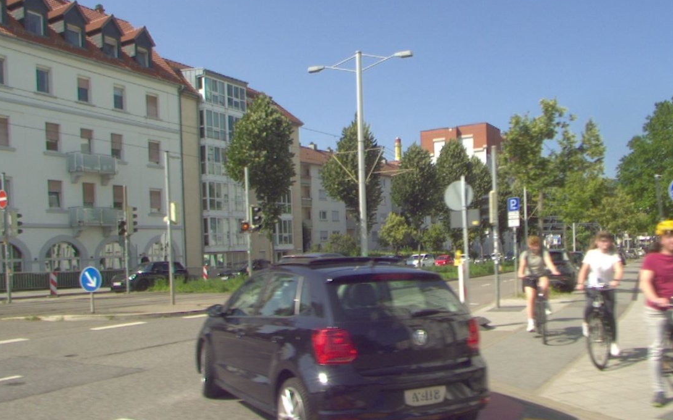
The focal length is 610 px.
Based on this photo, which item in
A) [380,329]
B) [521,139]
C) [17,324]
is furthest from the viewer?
[521,139]

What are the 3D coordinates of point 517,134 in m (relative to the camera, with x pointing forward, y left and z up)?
(19.81, -5.90, 2.37)

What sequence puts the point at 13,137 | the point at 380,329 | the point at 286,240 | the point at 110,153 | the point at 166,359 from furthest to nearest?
the point at 286,240
the point at 110,153
the point at 13,137
the point at 166,359
the point at 380,329

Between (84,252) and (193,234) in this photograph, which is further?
(193,234)

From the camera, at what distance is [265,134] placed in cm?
3239

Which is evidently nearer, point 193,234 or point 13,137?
point 13,137

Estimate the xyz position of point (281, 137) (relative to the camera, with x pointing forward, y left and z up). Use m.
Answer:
(33.24, 2.96, 3.70)

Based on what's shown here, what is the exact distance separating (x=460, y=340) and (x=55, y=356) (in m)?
7.02

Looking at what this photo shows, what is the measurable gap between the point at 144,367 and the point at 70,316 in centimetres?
697

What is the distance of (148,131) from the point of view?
45136 millimetres

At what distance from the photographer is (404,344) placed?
4259 millimetres

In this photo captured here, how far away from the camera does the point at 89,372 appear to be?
7962 mm

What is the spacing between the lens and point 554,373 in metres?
7.64

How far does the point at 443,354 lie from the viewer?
4.42m

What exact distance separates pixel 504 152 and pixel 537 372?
1333cm

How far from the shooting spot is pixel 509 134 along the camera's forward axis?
1975 cm

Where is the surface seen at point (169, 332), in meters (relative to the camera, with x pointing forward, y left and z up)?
(11.86, 3.27, -2.33)

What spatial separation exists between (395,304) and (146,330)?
7.97 meters

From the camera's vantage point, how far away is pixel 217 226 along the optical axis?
162ft

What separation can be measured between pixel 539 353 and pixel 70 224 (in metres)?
36.1

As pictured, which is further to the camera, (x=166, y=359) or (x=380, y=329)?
(x=166, y=359)

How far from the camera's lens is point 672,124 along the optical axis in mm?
75602

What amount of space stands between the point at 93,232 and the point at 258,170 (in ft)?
49.2
